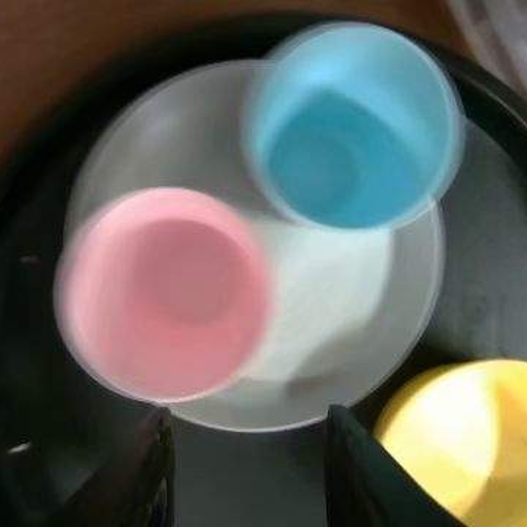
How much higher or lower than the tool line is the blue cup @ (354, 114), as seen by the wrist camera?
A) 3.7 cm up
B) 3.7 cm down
A
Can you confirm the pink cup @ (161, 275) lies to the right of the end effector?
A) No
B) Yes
A
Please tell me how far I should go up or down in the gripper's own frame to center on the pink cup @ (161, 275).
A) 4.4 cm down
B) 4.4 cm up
A
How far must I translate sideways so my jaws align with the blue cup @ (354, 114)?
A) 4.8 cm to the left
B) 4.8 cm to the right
B
